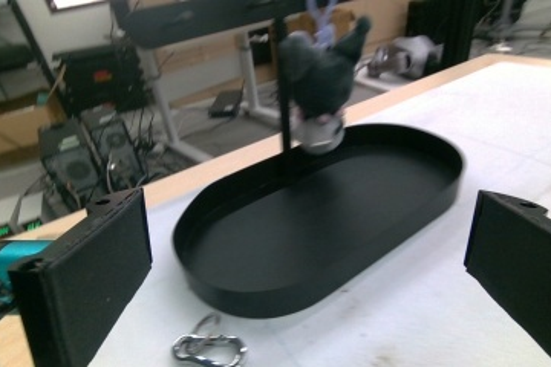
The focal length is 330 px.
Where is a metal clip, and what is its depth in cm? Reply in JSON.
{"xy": [187, 340], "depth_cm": 22.3}
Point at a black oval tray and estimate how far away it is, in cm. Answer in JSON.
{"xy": [288, 225], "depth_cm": 31.3}
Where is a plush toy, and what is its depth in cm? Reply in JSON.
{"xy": [317, 66], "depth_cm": 28.6}
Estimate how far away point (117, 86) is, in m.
2.538
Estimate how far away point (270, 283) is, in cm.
25.8
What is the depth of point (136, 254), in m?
0.084
